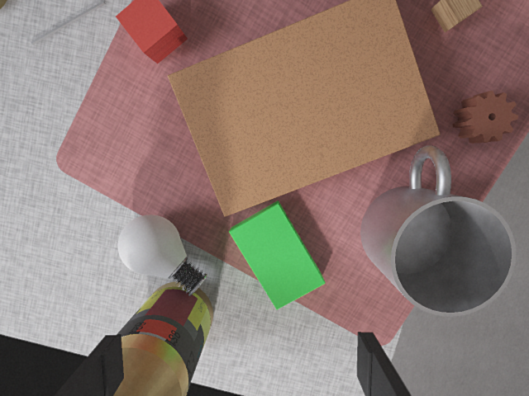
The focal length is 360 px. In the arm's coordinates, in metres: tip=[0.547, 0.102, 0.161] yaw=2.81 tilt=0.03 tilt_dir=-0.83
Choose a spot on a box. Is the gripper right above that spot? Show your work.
Box: at (277, 255)
Where the gripper would land: (258, 244)
Offset right in the image ≈ 0.017 m
Offset up in the image ≈ -0.010 m
Image right, in the arm's axes = (cos(yaw), sin(yaw)) = (cos(2.81), sin(2.81)) = (-0.946, 0.326)
Image up, in the arm's axes = (-sin(yaw), cos(yaw)) = (-0.326, -0.946)
Move = offset right × image right + offset up × image up = 0.017 × (-0.946, 0.326) + (-0.010) × (-0.326, -0.946) = (-0.013, 0.015) m
New position = tip + move = (0.547, 0.102) + (-0.013, 0.015) = (0.534, 0.117) m
Distance to move = √((-0.013)² + 0.015²) = 0.01985 m
Lined up (within 0.02 m)? 0.01985 < 0.02, so yes
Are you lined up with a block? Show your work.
Block: at (151, 28)
Where the gripper would land: (258, 244)
Offset right in the image ≈ -0.086 m
Offset up in the image ≈ 0.185 m
Image right, in the arm's axes = (cos(yaw), sin(yaw)) = (cos(2.81), sin(2.81)) = (-0.946, 0.326)
Image up, in the arm's axes = (-sin(yaw), cos(yaw)) = (-0.326, -0.946)
Move = offset right × image right + offset up × image up = -0.086 × (-0.946, 0.326) + 0.185 × (-0.326, -0.946) = (0.021, -0.203) m
New position = tip + move = (0.547, 0.102) + (0.021, -0.203) = (0.568, -0.101) m
Distance to move = √(0.021² + (-0.203)²) = 0.204 m
Lined up (within 0.02 m)? 0.204 ≥ 0.02, so no
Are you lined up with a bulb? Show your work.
Bulb: at (158, 252)
Where the gripper would land: (258, 244)
Offset right in the image ≈ -0.084 m
Offset up in the image ≈ 0.001 m
Image right, in the arm's axes = (cos(yaw), sin(yaw)) = (cos(2.81), sin(2.81)) = (-0.946, 0.326)
Image up, in the arm's axes = (-sin(yaw), cos(yaw)) = (-0.326, -0.946)
Move = offset right × image right + offset up × image up = -0.084 × (-0.946, 0.326) + 0.001 × (-0.326, -0.946) = (0.079, -0.028) m
New position = tip + move = (0.547, 0.102) + (0.079, -0.028) = (0.626, 0.074) m
Distance to move = √(0.079² + (-0.028)²) = 0.084 m
Lined up (within 0.02 m)? 0.084 ≥ 0.02, so no
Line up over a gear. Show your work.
Gear: at (485, 117)
Where the gripper would land: (258, 244)
Offset right in the image ≈ 0.196 m
Offset up in the image ≈ 0.113 m
Image right, in the arm's axes = (cos(yaw), sin(yaw)) = (cos(2.81), sin(2.81)) = (-0.946, 0.326)
Image up, in the arm's axes = (-sin(yaw), cos(yaw)) = (-0.326, -0.946)
Move = offset right × image right + offset up × image up = 0.196 × (-0.946, 0.326) + 0.113 × (-0.326, -0.946) = (-0.222, -0.043) m
New position = tip + move = (0.547, 0.102) + (-0.222, -0.043) = (0.325, 0.059) m
Distance to move = √((-0.222)² + (-0.043)²) = 0.226 m
Lined up to begin with (within 0.02 m)? 0.226 ≥ 0.02, so no
